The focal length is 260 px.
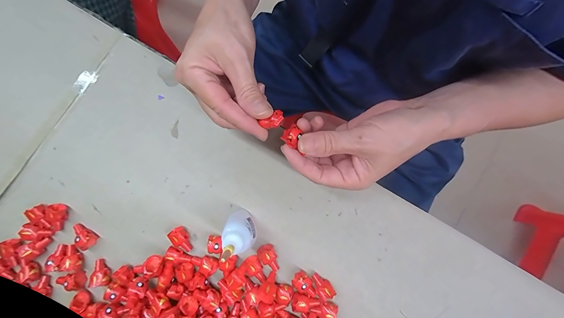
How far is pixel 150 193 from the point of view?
0.270 meters

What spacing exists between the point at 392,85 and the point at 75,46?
607mm

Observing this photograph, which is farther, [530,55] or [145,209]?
[145,209]

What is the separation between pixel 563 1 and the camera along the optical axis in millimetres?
155

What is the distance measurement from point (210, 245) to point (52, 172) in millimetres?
186

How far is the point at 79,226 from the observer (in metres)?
0.262

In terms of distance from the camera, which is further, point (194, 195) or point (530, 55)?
point (194, 195)

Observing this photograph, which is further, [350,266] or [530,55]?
[350,266]

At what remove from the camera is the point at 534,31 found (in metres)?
0.173

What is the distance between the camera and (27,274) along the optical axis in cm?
25.1

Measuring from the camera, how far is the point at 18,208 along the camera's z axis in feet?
0.863

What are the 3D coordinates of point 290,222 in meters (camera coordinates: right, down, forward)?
(0.009, 0.064, 0.262)

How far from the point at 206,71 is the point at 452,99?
21.2 centimetres

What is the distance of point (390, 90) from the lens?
334 millimetres

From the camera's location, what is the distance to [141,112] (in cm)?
28.2

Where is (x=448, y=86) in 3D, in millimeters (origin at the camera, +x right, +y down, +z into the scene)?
(162, -71, 254)

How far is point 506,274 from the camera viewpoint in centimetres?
25.3

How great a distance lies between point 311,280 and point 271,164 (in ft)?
0.396

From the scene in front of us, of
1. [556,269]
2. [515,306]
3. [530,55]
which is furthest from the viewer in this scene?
[556,269]

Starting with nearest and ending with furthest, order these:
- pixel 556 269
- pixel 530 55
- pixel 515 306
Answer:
1. pixel 530 55
2. pixel 515 306
3. pixel 556 269

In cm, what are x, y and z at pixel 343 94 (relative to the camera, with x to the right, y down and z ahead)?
(9.3, -9.7, 39.4)

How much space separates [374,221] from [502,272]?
13.0 centimetres

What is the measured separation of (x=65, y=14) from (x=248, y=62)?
0.503 metres
